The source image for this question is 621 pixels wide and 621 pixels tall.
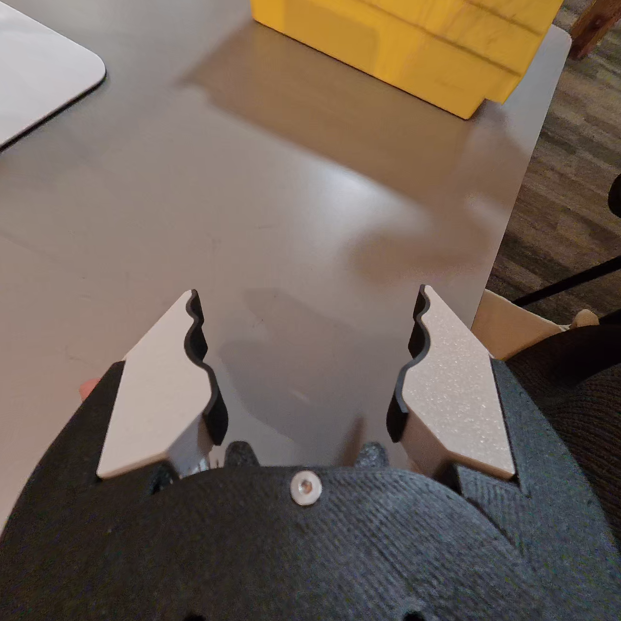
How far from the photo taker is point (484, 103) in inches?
11.90

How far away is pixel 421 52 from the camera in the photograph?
0.826 ft

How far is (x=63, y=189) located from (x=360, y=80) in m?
0.30

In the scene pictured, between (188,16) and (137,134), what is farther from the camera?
(188,16)

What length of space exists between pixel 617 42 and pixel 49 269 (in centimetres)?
377.1

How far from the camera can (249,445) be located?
0.200 feet

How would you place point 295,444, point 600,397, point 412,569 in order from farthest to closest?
point 600,397
point 295,444
point 412,569

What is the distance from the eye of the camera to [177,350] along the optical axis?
0.09m

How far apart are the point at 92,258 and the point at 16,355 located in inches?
2.83

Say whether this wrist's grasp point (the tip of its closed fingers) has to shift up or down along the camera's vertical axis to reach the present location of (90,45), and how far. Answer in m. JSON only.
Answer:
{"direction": "up", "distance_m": 0.236}

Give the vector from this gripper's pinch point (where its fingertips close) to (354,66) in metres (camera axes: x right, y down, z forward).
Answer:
(0.048, -0.255, 0.136)

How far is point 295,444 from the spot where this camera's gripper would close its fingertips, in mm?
98

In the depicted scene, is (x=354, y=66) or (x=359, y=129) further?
(x=354, y=66)

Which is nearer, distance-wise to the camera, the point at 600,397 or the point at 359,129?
the point at 600,397

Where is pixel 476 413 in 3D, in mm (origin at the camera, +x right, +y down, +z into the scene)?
(44, 27, 68)

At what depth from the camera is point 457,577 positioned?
4.0cm

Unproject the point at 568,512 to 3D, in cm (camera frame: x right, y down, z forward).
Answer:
(5.0, 3.9, 5.1)

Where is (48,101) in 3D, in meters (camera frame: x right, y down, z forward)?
(-0.216, -0.172, 0.215)

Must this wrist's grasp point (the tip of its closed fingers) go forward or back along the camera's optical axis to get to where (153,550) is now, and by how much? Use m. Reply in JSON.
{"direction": "back", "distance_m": 0.110}

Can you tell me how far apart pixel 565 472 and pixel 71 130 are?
347 millimetres

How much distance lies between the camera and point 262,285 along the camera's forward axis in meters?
0.19

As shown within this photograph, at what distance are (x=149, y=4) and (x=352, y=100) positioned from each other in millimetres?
240

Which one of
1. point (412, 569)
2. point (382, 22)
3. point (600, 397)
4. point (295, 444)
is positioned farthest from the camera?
point (382, 22)

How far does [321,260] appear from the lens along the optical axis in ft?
0.68

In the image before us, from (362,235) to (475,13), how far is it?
0.20 metres

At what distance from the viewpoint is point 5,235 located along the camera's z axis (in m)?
0.18

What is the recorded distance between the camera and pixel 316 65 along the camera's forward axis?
0.929 ft
